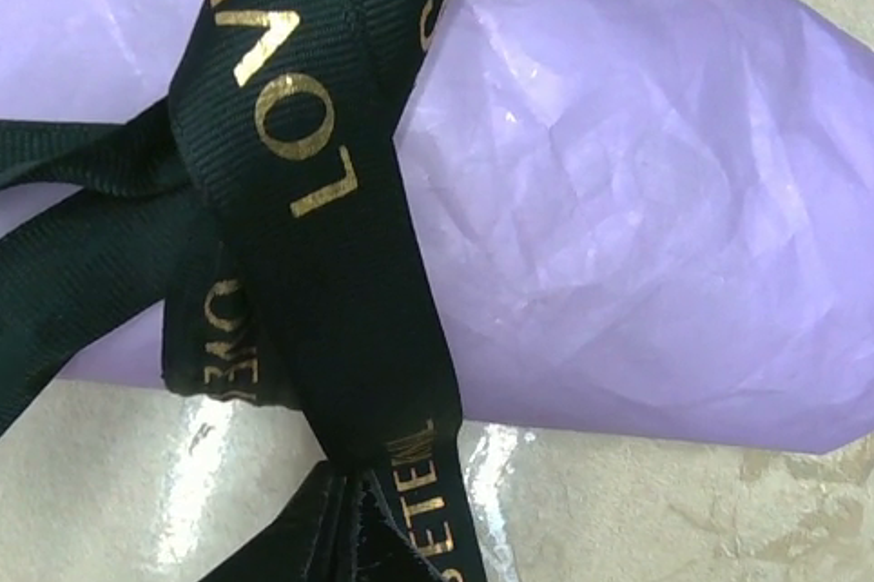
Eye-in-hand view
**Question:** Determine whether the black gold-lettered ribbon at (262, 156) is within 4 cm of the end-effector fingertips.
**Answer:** no

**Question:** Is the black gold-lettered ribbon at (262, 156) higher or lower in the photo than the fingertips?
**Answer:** higher

